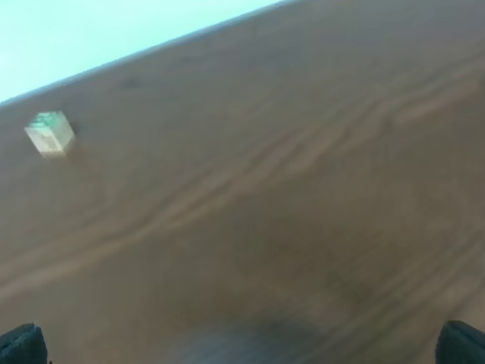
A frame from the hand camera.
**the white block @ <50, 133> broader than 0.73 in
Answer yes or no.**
Yes

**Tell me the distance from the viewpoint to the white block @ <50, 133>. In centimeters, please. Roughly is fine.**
40 cm

